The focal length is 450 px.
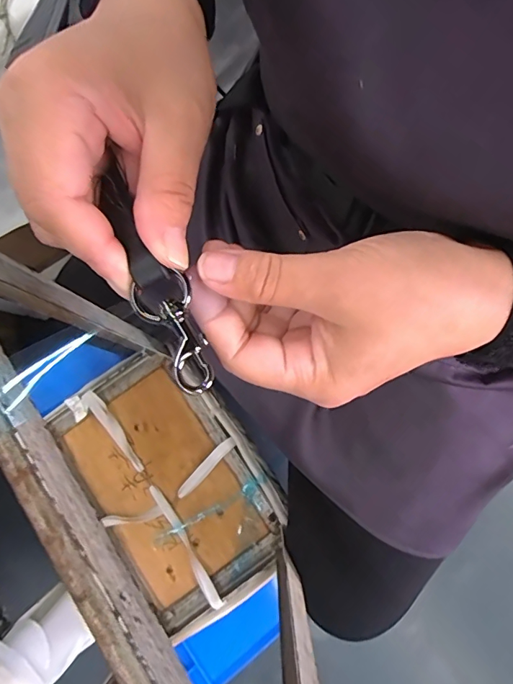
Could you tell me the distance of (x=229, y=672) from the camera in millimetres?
621

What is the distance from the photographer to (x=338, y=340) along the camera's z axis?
0.567ft

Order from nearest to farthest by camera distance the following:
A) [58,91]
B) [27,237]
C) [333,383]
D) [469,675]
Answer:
[58,91]
[333,383]
[27,237]
[469,675]

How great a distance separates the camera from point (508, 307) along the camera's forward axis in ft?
0.54

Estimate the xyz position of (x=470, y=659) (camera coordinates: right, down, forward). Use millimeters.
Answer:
(439, 647, 948)

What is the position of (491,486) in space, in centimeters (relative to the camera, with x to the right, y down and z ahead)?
(20.2, 12.4, 38.7)

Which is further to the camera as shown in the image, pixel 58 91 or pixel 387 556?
pixel 387 556

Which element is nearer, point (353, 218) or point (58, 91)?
point (58, 91)

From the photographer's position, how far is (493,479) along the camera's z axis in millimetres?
386

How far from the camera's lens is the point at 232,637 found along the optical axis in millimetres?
658

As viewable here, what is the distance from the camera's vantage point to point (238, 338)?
0.611ft

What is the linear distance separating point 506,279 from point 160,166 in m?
0.14

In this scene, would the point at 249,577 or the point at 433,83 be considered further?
the point at 249,577

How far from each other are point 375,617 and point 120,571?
38.3cm

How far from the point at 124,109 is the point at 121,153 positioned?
26 millimetres

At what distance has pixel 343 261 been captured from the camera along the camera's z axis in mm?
167

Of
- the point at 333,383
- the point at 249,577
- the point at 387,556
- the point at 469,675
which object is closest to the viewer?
the point at 333,383

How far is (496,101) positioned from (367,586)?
0.48m

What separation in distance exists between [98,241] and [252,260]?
0.186 feet

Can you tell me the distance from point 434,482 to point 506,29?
342mm

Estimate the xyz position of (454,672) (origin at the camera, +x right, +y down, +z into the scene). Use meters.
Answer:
(0.407, 0.676, 0.952)

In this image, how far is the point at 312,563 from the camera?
530 millimetres

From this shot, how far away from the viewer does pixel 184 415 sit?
65.4cm
